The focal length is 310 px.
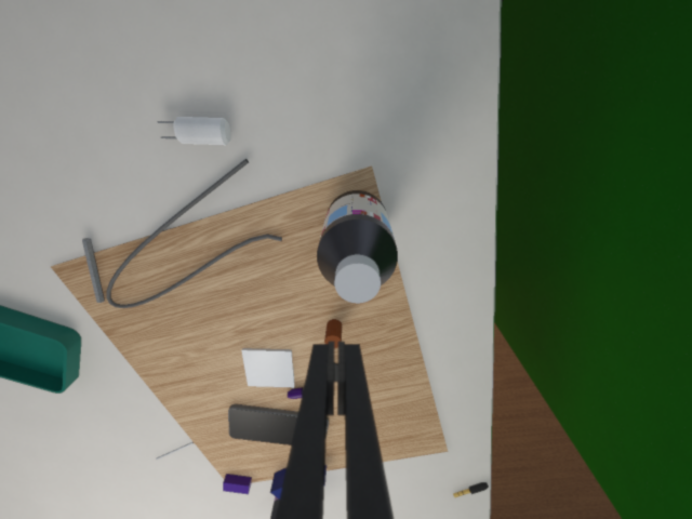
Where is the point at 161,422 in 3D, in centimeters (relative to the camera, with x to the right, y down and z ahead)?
(-27.9, 24.6, 46.7)

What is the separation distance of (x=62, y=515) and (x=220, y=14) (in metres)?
0.893

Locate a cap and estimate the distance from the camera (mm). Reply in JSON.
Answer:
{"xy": [333, 332], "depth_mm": 349}

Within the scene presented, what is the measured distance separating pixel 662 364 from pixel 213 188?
64.2 cm

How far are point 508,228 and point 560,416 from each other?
494mm

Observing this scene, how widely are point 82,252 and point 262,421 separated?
312mm

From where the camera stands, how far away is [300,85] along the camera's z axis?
26.6 cm

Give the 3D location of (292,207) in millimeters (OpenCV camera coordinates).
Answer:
(-54, -53, 311)

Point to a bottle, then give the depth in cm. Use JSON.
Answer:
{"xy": [357, 245], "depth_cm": 21.2}

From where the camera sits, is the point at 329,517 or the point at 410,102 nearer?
the point at 410,102

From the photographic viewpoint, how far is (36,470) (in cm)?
53.2

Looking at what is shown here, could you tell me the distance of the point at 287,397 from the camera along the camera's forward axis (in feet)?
1.419

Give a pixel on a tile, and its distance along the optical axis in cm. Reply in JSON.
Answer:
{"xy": [268, 367], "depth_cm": 40.2}

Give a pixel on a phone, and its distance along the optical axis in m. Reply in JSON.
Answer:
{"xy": [263, 424], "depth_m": 0.447}

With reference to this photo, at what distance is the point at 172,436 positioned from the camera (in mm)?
481

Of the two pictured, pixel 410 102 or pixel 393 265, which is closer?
pixel 393 265

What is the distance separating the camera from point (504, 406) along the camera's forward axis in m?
1.550

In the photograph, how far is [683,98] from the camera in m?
0.358

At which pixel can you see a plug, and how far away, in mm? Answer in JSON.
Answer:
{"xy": [200, 130], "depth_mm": 266}

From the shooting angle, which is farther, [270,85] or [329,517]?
[329,517]

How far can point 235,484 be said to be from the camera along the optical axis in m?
0.505

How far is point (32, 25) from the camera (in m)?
0.252
